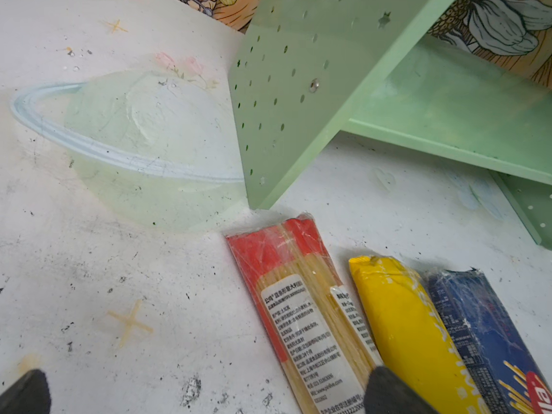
Prompt: the depth at the packs located at (x=320, y=345)? (in mm) Number only.
Response: 257

Prompt: Which of the spot at (x=284, y=411) or the spot at (x=369, y=194) is the shorter distance from the camera?
Response: spot at (x=284, y=411)

Prompt: How far off is the spot at (x=217, y=398) from whoever took this picture? (in mm) Number only.
Response: 221

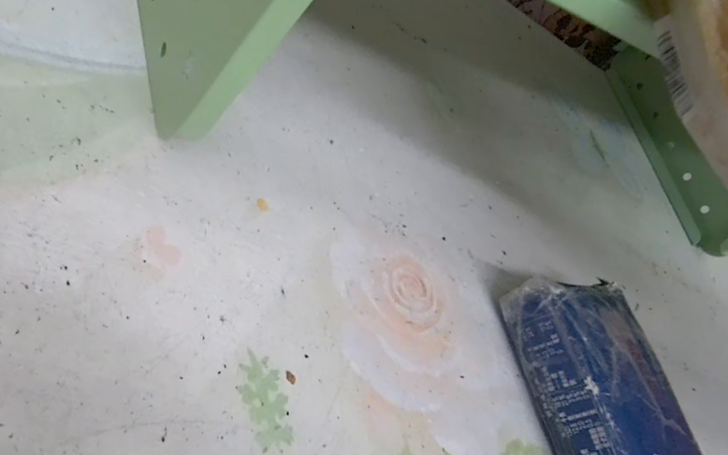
Prompt: the depth at the spot at (x=339, y=365)? (in mm) Number only.
Response: 262

Prompt: Which of the spot at (x=451, y=116) or the spot at (x=657, y=204) is the shorter distance from the camera?
Response: spot at (x=451, y=116)

Prompt: How far off is the spot at (x=245, y=207) from whoever took this picture? (in mm) Number only.
Response: 267

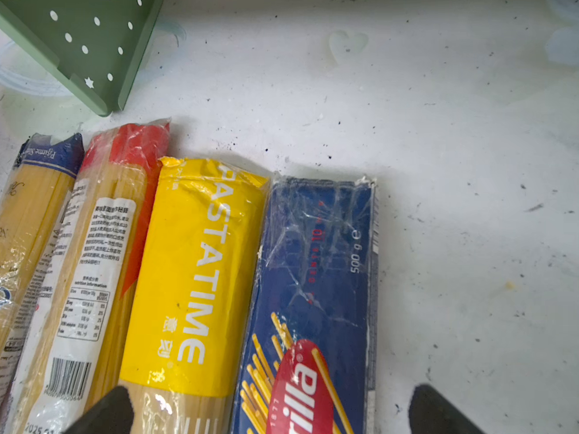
Prompt: the depth at the shelf located at (x=74, y=29)? (in mm) Number only.
Response: 244

Prompt: Which of the Barilla box located at (x=313, y=273) or the spot at (x=97, y=254) is the shorter distance from the camera?
Response: Barilla box located at (x=313, y=273)

Prompt: How far off is the spot at (x=110, y=231) from whoever took this picture? (in mm) Number only.
Response: 204

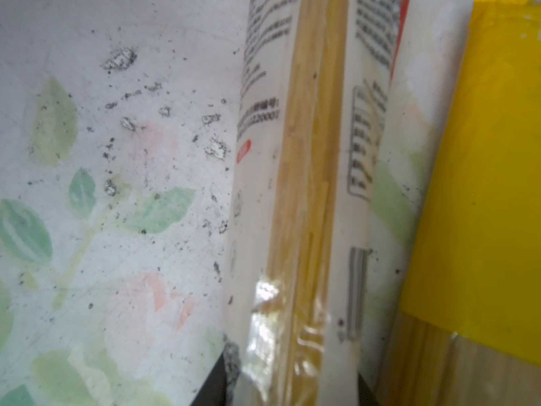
Prompt: the depth at the spot at (x=219, y=253)? (in mm) Number only.
Response: 114

Prompt: How far off is the spot at (x=180, y=13) from whoever took this picture? (in mm) Number only.
Response: 135

